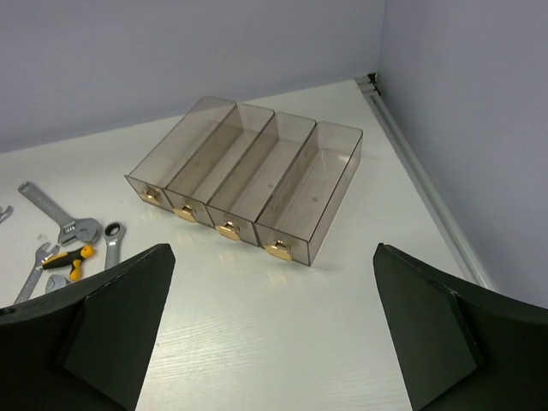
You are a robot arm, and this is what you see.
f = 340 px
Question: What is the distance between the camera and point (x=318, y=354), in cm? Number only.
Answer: 39.0

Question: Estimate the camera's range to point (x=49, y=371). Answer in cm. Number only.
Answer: 7.0

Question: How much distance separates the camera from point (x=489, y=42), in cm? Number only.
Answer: 37.2

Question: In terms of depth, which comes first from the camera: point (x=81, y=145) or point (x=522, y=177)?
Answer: point (x=522, y=177)

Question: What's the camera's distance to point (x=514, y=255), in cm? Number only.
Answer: 40.0

